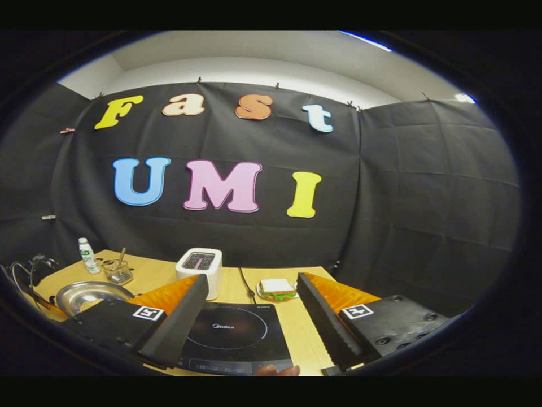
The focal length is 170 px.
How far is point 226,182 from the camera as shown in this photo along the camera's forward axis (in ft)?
2.550

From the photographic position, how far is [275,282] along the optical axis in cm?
53.7

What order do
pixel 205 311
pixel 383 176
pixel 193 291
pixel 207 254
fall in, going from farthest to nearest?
pixel 383 176
pixel 207 254
pixel 205 311
pixel 193 291

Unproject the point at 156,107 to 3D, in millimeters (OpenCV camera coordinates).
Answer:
(-626, -671, 638)

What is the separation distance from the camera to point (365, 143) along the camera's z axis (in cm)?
88.7

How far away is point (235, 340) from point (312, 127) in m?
1.069

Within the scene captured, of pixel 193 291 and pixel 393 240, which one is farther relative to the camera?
pixel 393 240

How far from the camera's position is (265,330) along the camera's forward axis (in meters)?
0.297

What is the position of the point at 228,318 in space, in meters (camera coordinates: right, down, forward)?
(-0.100, 0.336, 0.334)

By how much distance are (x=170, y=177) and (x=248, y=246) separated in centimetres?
55.7

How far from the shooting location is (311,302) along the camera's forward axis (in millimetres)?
98

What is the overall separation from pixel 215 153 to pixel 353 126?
888 mm

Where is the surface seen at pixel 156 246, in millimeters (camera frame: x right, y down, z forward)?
(-617, 256, 740)

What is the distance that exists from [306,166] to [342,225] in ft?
1.435

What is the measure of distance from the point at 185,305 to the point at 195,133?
0.874 meters

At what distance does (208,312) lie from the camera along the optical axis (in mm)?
347

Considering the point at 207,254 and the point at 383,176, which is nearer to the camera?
the point at 207,254

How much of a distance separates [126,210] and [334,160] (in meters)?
1.206

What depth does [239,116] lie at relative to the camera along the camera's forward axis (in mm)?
761

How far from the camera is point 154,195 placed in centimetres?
72.2

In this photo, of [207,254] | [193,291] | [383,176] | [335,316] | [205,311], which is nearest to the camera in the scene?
[335,316]

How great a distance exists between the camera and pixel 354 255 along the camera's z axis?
35.02 inches
